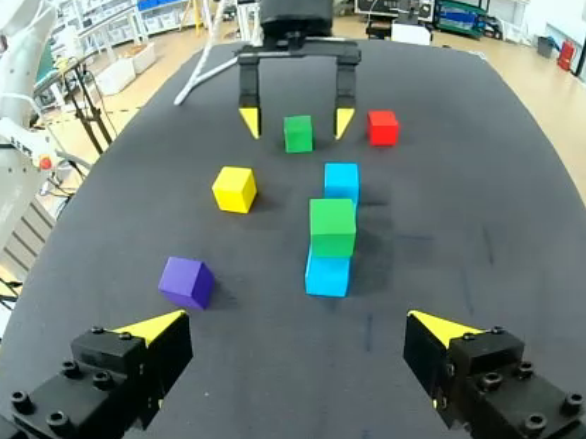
Assess: is the yellow cube seen at <235, 185> too wide for a finger spread of 0.07 metres?
[A] No
[B] Yes
A
Seen from the wrist camera, is moving the red cube seen at <381, 122> toward the purple cube seen at <188, 281> a move to the right or to the left?
[A] right
[B] left
B
Does the blue cube seen at <325, 271> have to move farther from or closer to the camera to get to the red cube seen at <381, 122>?
[A] farther
[B] closer
A
